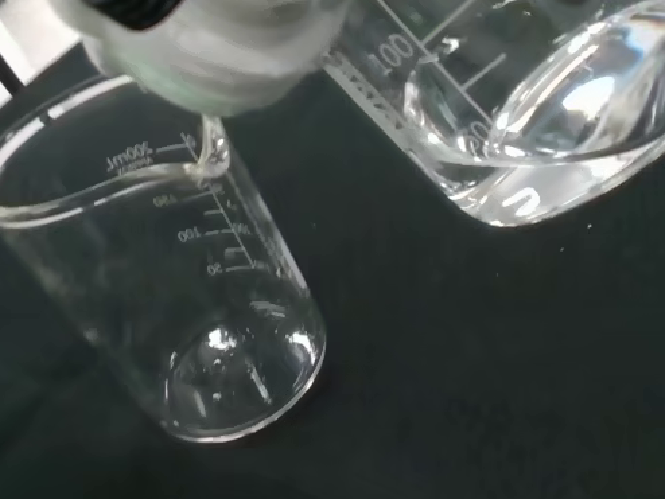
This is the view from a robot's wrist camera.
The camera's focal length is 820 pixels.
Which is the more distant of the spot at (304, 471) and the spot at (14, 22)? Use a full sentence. Measured from the camera, the farther of the spot at (304, 471) and the spot at (14, 22) is the spot at (14, 22).
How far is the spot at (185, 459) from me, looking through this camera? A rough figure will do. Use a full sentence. The camera's distance to the spot at (185, 459) comes out to 10 in.
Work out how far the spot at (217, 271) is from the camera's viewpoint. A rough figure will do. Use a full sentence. The depth of the spot at (217, 271) is 9 in.
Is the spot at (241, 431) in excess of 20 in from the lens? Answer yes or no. no
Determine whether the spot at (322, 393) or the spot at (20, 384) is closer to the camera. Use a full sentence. Of the spot at (20, 384) and the spot at (322, 393), the one nearer the lens is the spot at (322, 393).
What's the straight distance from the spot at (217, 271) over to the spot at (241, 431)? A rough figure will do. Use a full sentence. distance from the spot at (217, 271) to the spot at (241, 431) is roughly 2 in
